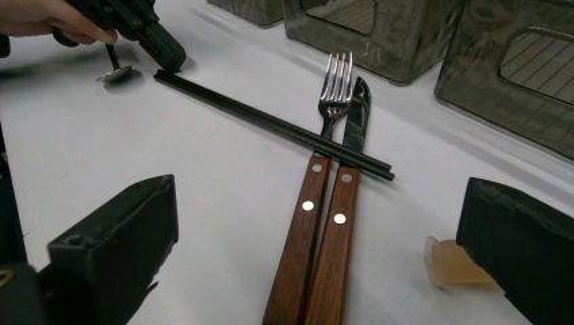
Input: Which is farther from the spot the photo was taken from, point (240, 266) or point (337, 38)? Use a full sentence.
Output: Of the two, point (240, 266) and point (337, 38), the farther is point (337, 38).
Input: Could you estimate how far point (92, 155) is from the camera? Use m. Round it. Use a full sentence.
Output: Judging by eye, point (92, 155) is 0.22 metres from the camera.
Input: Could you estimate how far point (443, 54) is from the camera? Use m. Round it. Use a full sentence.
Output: The distance between the lens and point (443, 54) is 0.24 metres.
